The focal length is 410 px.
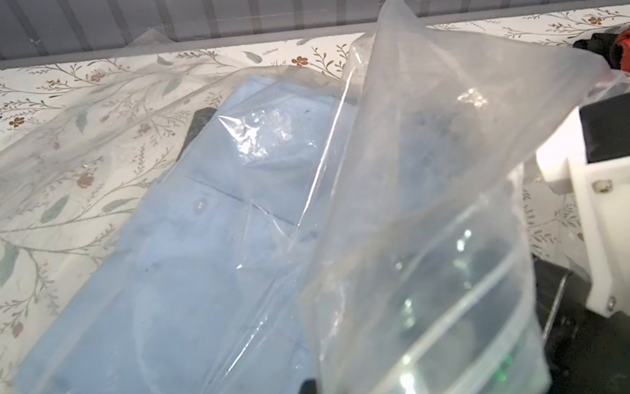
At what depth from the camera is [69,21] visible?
48.2 centimetres

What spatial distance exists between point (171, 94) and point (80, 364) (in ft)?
0.905

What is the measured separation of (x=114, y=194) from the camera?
379mm

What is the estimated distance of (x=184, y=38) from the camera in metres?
0.515

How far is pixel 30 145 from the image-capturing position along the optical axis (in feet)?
1.372

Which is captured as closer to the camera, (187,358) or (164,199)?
(187,358)

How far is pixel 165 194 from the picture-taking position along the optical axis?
12.04 inches

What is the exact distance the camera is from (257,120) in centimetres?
33.9

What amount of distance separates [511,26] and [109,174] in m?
0.481

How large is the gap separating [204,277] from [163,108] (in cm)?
23.1

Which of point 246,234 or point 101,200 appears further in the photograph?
point 101,200

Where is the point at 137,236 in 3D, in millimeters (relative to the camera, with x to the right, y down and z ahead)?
(-124, 25, 292)

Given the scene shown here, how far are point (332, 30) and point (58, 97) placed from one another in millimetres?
323

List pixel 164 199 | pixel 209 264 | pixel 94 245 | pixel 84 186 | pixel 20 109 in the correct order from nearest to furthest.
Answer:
pixel 209 264
pixel 164 199
pixel 94 245
pixel 84 186
pixel 20 109

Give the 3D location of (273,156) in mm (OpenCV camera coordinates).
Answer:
(-32, -30, 321)

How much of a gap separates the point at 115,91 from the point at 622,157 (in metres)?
0.466

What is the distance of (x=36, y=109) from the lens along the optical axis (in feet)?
1.462

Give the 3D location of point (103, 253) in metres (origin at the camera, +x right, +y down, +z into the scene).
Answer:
(-0.176, 0.043, 0.347)

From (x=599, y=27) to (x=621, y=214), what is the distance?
43.9 centimetres

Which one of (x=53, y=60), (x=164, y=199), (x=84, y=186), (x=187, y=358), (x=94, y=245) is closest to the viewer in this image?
(x=187, y=358)

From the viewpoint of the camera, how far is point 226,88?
0.445 meters

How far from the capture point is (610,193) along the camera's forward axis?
0.163 metres

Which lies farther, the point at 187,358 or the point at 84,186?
the point at 84,186
